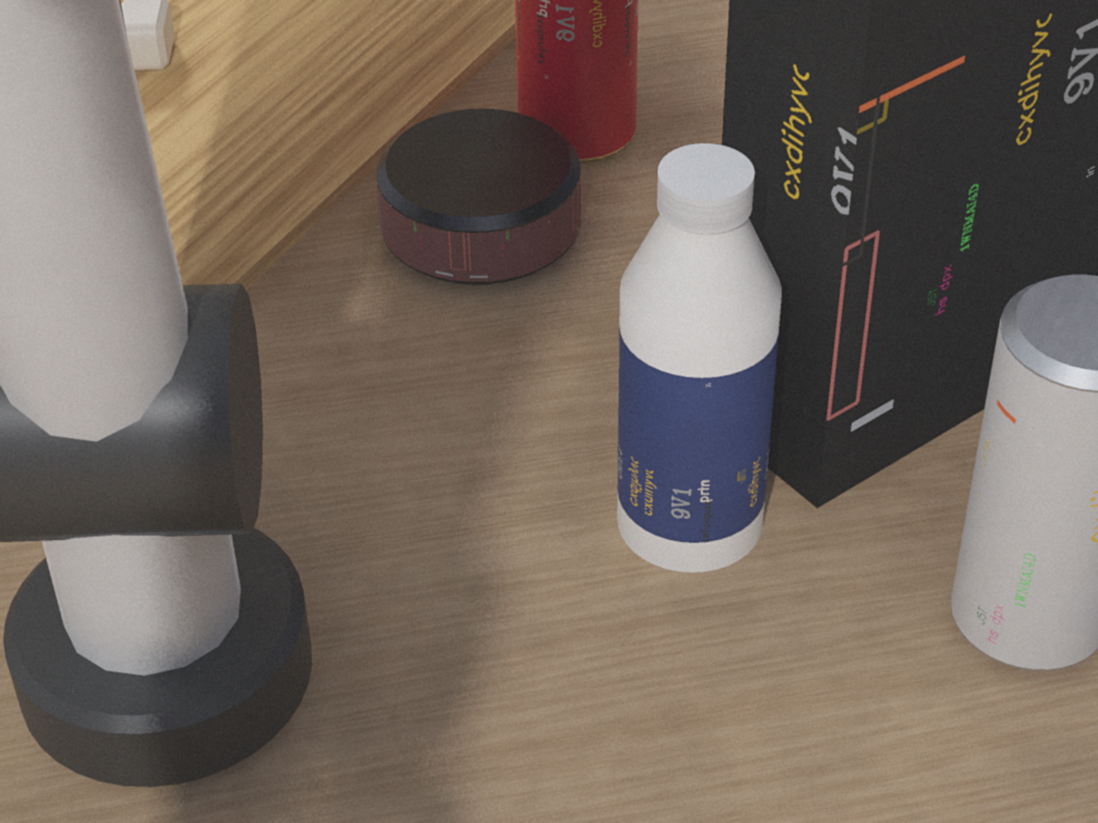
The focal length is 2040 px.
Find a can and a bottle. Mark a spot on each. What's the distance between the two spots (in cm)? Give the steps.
Can: pixel (1036, 486), depth: about 62.7 cm
Bottle: pixel (696, 368), depth: about 65.6 cm
Difference across the image: about 10.9 cm
Depth difference = 65.6 - 62.7 = 2.9 cm
Straight-line distance = sqrt(difference across the image^2 + depth difference^2) = sqrt(10.9^2 + 2.9^2) = 11.3 cm
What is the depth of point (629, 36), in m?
0.87
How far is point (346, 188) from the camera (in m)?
0.89
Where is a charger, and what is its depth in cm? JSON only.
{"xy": [148, 33], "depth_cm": 93.1}
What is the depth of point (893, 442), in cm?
75.0
